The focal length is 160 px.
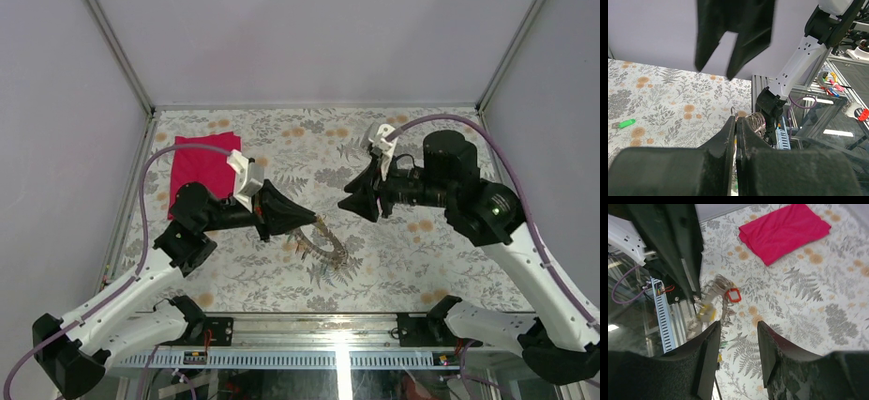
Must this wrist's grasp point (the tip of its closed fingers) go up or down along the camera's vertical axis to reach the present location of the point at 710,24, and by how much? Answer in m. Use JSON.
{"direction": "up", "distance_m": 0.101}

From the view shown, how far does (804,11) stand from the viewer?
2.091 feet

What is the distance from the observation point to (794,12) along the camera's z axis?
0.64 meters

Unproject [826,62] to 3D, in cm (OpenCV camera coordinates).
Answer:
(62.0, -26.6, 111.6)

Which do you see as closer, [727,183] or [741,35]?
[727,183]

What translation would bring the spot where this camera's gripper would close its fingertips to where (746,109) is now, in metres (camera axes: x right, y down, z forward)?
(0.030, 0.020, 0.499)

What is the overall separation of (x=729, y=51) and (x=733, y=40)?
5.7 centimetres

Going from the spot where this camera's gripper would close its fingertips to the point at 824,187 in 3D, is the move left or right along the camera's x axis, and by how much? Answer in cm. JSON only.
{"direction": "right", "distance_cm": 1.9}

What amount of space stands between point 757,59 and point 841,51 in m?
0.90

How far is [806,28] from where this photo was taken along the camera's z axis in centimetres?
43.6

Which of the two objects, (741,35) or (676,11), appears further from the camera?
(676,11)

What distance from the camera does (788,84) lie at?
0.48 meters

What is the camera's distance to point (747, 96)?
27.94 inches

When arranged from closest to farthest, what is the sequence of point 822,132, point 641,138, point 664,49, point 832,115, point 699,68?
point 699,68, point 641,138, point 822,132, point 832,115, point 664,49

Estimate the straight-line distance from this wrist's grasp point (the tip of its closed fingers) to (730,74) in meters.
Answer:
0.05

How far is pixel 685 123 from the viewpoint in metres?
0.55

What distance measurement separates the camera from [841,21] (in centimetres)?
38.3

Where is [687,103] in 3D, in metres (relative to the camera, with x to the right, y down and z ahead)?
(-0.205, 0.011, 0.622)

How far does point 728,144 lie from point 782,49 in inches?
29.35

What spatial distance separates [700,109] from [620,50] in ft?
1.80

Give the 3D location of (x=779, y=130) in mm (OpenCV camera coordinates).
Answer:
(150, 115, 594)

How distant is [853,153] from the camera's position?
577 millimetres

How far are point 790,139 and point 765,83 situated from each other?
0.32 m

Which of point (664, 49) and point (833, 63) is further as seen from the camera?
point (833, 63)

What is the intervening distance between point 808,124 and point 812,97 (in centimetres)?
19.6

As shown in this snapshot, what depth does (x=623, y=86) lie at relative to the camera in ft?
2.09

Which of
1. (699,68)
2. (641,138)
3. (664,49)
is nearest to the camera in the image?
(699,68)
